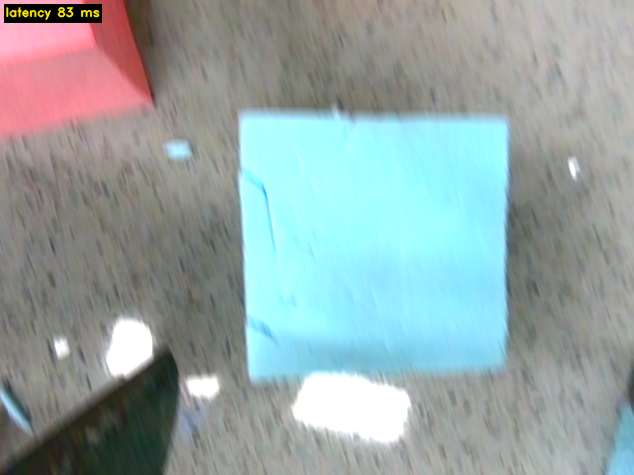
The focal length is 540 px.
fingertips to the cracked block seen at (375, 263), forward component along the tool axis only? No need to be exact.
1 inch.
